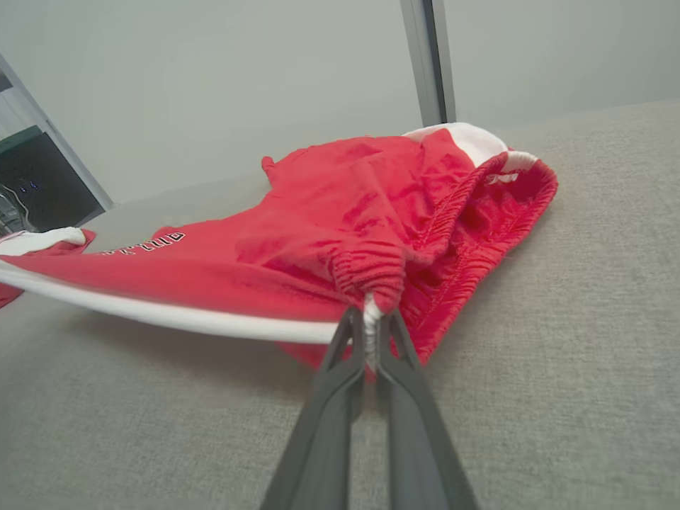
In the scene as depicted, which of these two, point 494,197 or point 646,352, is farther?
point 494,197

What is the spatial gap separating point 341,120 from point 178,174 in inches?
20.03

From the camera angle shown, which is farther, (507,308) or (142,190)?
(142,190)

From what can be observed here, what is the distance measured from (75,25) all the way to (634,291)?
1114 millimetres

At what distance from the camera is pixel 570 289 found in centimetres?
15.5

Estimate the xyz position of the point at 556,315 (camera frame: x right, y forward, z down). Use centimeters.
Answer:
(9.7, 14.8, 2.7)

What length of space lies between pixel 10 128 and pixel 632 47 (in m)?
2.514

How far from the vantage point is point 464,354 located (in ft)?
0.490

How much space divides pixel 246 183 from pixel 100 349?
0.264 meters

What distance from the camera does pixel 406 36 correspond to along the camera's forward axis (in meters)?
0.629

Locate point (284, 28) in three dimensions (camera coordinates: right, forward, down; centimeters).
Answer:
(-10.3, 68.8, -42.3)

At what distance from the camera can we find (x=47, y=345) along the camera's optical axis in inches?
11.16

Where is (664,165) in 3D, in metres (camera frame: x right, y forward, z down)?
(0.206, 0.207, -0.058)

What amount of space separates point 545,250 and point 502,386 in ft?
0.277

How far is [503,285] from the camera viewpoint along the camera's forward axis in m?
0.170

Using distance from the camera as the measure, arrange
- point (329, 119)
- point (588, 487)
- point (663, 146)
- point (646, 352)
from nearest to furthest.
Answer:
point (588, 487) → point (646, 352) → point (663, 146) → point (329, 119)

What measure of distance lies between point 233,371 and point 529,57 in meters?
0.673

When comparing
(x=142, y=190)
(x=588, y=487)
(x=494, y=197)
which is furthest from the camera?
(x=142, y=190)

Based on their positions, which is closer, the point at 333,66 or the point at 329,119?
the point at 333,66

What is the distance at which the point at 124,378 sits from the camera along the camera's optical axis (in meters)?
0.217

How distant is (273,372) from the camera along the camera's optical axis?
0.591 ft

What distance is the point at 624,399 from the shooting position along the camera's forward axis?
11.4 cm

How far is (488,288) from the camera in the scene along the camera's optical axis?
172mm
